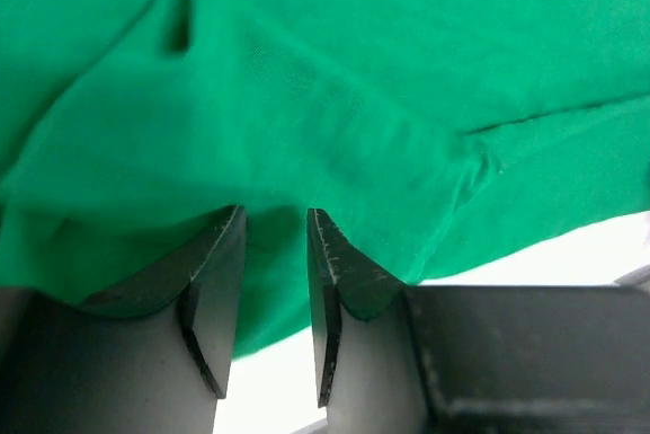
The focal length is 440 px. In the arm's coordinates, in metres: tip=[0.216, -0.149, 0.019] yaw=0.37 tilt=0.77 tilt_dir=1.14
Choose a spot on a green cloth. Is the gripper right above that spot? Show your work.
Green cloth: pixel (425, 67)
Spot straight below the gripper: (262, 208)
Error right in the image ≈ 0.073 m
Error up in the image ≈ 0.042 m
Image right, in the arm's axes = (cos(yaw), sin(yaw)) = (cos(0.37), sin(0.37)) = (0.932, 0.362)
Image up, in the arm's axes = (-sin(yaw), cos(yaw)) = (-0.362, 0.932)
Move = error right × image right + error up × image up = 0.073 × (0.932, 0.362) + 0.042 × (-0.362, 0.932) = (0.053, 0.066) m
Target = tip + move = (0.216, -0.149) + (0.053, 0.066) = (0.269, -0.083) m
Distance to move = √(0.053² + 0.066²) = 0.085 m
Lined up (within 0.02 m)? 0.085 ≥ 0.02, so no
